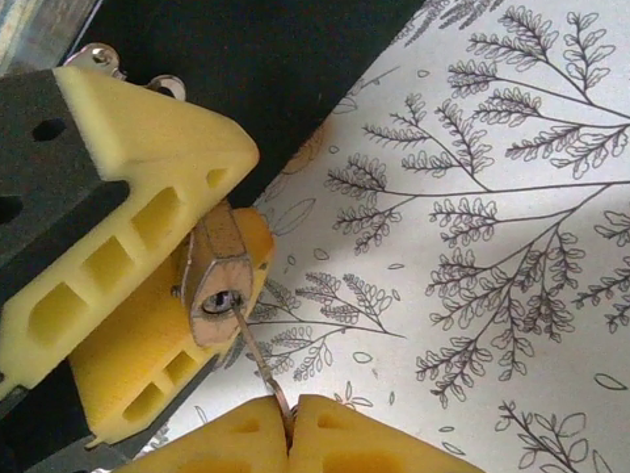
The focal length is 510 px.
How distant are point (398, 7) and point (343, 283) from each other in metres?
0.09

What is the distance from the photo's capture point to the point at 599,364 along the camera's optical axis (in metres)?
0.11

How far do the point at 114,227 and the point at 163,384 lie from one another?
0.169 feet

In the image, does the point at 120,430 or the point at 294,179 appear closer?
the point at 120,430

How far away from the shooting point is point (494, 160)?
0.14m

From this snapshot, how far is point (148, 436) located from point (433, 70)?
131 mm

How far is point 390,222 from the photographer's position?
0.15 metres

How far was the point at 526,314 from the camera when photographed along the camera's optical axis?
0.12 metres

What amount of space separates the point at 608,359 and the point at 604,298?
0.01 m

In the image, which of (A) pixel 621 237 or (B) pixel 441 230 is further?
(B) pixel 441 230

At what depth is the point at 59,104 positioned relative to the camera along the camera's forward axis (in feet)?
0.29

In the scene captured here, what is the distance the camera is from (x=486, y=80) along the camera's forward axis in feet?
0.47

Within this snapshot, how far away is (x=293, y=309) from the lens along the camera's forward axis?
0.556 feet

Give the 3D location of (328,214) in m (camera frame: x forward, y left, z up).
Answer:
(0.170, -0.004, 0.007)

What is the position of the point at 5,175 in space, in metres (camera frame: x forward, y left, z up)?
(0.078, 0.049, 0.010)

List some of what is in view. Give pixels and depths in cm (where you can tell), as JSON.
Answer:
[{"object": "key", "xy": [260, 363]}, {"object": "padlock", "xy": [214, 276], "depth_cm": 10.2}, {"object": "table cover", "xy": [540, 180], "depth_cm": 12.7}]

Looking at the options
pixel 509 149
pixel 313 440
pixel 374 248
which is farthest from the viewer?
pixel 374 248

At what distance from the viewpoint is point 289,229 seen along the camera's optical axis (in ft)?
0.59
